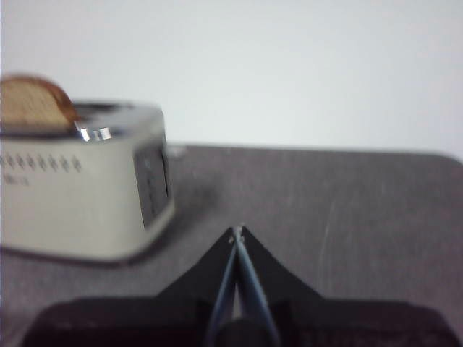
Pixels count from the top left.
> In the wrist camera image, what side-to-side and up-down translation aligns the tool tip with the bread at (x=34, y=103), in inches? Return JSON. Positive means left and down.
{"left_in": 8.7, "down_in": -0.5}
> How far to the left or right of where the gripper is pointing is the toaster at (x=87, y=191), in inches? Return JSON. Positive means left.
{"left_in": 6.3}
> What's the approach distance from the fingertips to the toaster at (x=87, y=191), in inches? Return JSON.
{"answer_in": 8.5}
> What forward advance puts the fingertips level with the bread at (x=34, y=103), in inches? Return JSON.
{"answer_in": 10.1}
